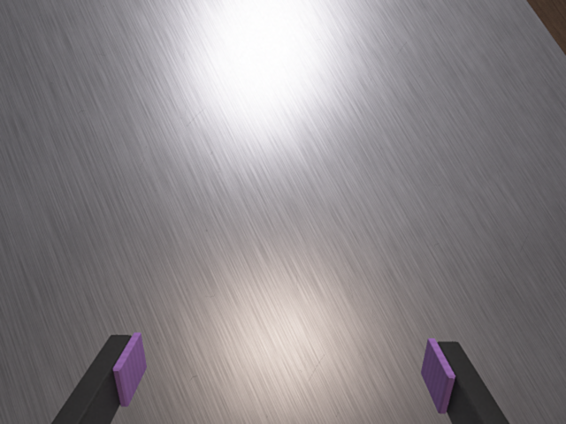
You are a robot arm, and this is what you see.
I'm aiming for the spot at 555,203: left or right from here?
Answer: right
to point at the spot at 20,94 how must the gripper move in left right and up down
Answer: left: 154mm; up: 75mm
How much does the wrist need to advance for the fingertips to be even with the spot at 555,203?
Answer: around 146mm
